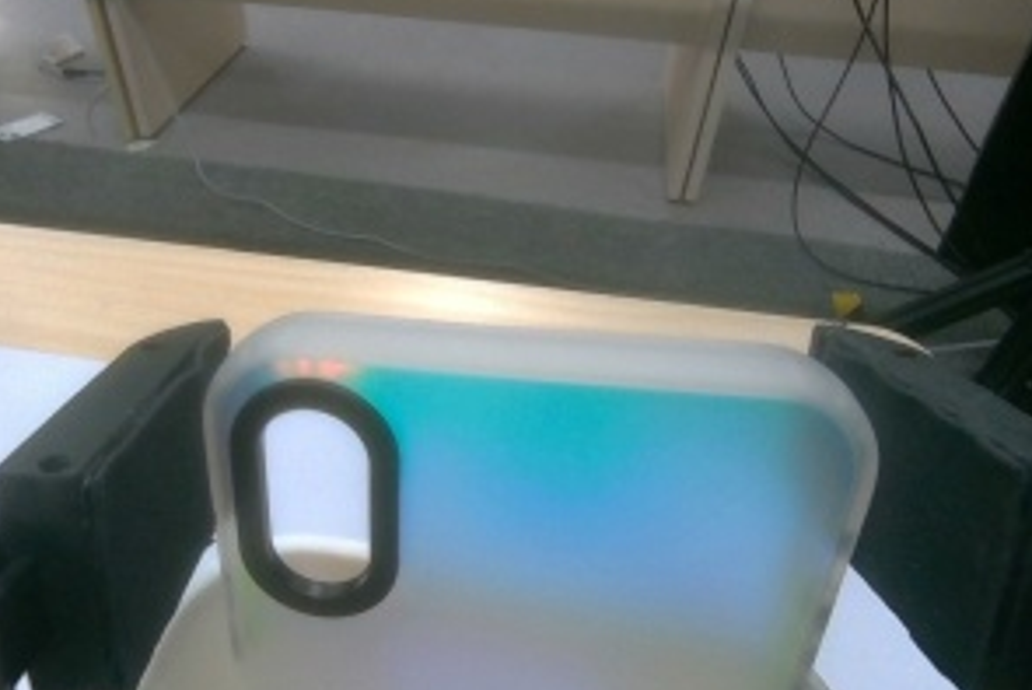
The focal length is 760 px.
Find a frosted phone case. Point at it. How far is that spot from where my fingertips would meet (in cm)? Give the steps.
Where the fingertips would meet: at (504, 357), depth ≈ 11.2 cm
Frosted phone case: at (620, 485), depth ≈ 7.9 cm
Ahead = object depth − fingertip depth = 7.9 − 11.2 = -3.3 cm
Right of the fingertips ≈ 1.0 cm
Down from the fingertips ≈ 1.1 cm
Distance = √(ahead² + right² + down²) = √((-3.3)² + 1.0² + 1.1²) = 3.6 cm
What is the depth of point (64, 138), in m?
1.684
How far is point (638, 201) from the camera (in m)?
1.543
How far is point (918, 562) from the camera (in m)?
0.082
